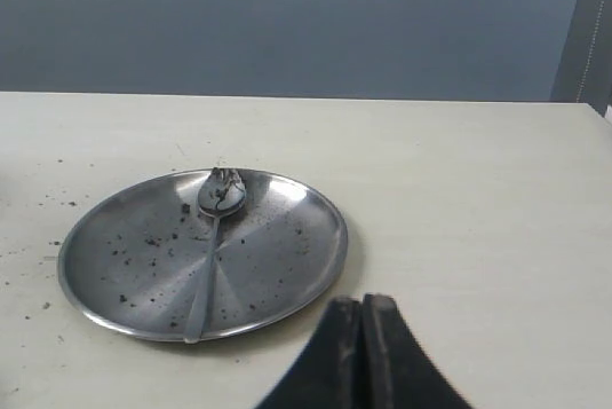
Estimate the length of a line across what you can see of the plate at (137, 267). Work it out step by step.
True size ≈ 19.9 cm
Edges: (59, 283), (345, 226)
Size in the image = √((345 - 59)² + (283 - 226)²) = 292 px
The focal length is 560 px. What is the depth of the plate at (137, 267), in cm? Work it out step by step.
Distance = focal length · true size / size in the image = 560 · 19.9 / 292 = 38.2 cm
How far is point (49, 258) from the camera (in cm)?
41.9
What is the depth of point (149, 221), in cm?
44.7
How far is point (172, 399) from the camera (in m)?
0.326
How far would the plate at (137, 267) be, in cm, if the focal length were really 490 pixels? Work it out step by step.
Distance = focal length · true size / size in the image = 490 · 19.9 / 292 = 33.4 cm
